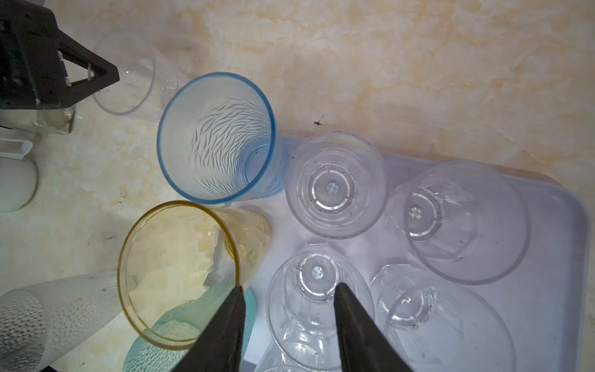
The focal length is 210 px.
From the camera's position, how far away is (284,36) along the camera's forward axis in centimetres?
29.4

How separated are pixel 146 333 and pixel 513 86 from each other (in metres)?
0.414

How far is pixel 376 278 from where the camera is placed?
0.238 metres

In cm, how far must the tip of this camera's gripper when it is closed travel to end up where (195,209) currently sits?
8.0

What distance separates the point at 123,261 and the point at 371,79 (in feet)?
0.996

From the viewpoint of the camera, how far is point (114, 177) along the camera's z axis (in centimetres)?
31.1

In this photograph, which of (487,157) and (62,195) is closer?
(487,157)

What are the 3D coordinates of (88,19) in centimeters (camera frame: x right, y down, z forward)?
(-34.2, -25.1, 35.5)

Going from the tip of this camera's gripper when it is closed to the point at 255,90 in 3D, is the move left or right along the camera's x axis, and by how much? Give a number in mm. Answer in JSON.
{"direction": "left", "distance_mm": 21}

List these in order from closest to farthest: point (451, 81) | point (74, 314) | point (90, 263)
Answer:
point (74, 314)
point (451, 81)
point (90, 263)

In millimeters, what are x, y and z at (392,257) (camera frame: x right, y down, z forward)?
(119, 86, 239)

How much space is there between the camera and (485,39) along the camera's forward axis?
25.3 centimetres

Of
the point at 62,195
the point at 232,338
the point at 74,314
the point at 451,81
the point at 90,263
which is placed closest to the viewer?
the point at 232,338

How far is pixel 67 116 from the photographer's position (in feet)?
1.068

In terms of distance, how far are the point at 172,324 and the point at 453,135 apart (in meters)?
0.324

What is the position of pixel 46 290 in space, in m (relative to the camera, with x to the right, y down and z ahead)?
(-0.239, 0.106, 0.205)

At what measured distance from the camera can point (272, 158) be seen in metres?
0.130

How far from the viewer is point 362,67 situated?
27.2 cm

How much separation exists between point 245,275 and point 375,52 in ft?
0.949

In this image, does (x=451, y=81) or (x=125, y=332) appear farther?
(x=125, y=332)

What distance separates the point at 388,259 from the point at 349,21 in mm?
291

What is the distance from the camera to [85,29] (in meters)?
0.353

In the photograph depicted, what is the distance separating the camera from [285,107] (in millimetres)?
282

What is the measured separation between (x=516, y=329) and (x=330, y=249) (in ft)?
0.647

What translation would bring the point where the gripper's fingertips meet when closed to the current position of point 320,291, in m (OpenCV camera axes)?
(0.038, 0.076, 0.151)

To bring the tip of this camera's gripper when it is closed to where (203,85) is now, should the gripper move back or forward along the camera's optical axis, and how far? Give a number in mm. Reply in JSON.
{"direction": "forward", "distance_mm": 51}
